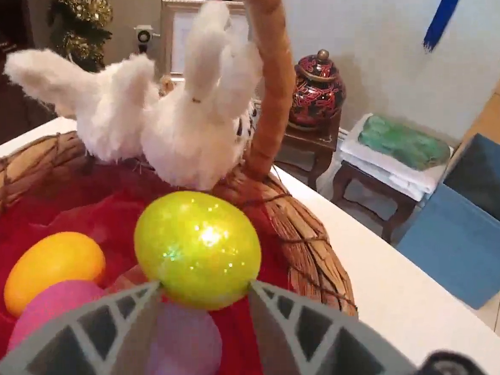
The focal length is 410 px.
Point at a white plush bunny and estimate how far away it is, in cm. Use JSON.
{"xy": [198, 125], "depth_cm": 20.6}
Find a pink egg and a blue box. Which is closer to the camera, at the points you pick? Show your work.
Pink egg: pixel (66, 295), depth ≈ 15.1 cm
Blue box: pixel (481, 228), depth ≈ 107.0 cm
Depths: 15.1 < 107.0
Closer: pink egg
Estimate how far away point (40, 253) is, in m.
0.202
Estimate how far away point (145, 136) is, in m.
0.213
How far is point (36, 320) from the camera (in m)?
0.143
